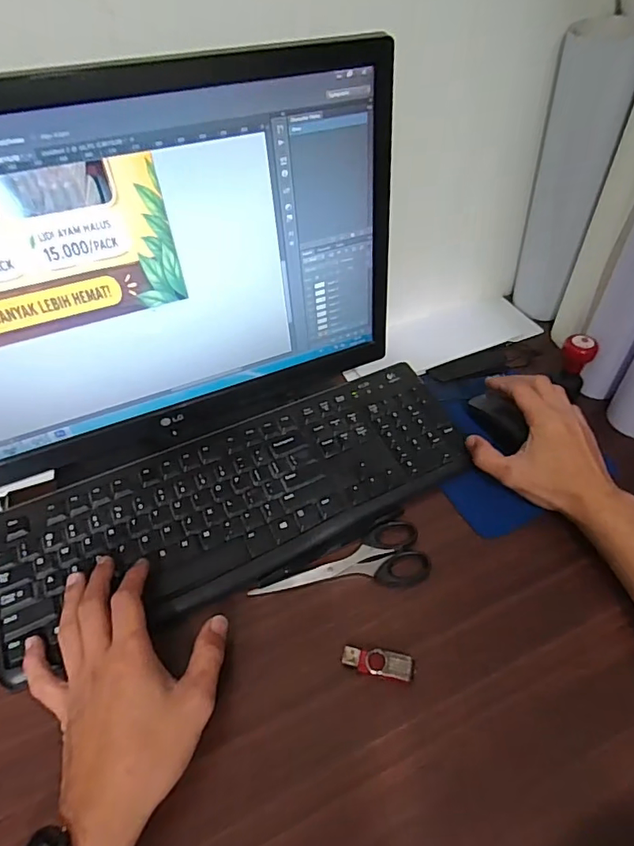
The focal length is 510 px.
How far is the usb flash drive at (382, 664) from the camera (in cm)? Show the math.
Edge pixels: (341, 654), (414, 670)
True span ≈ 5.6 cm
Span in pixels = √((414 − 341)² + (670 − 654)²) = 75 px
Distance = focal length × true span / span in pixels = 510 × 5.6 / 75 = 38.1 cm
